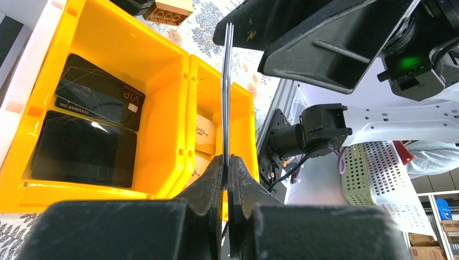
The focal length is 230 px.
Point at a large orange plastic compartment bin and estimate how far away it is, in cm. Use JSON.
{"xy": [100, 34], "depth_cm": 22.8}
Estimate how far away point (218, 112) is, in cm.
36.7
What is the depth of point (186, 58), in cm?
26.2
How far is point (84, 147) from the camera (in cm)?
22.3
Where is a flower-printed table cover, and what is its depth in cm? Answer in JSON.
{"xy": [190, 35], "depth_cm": 40.6}
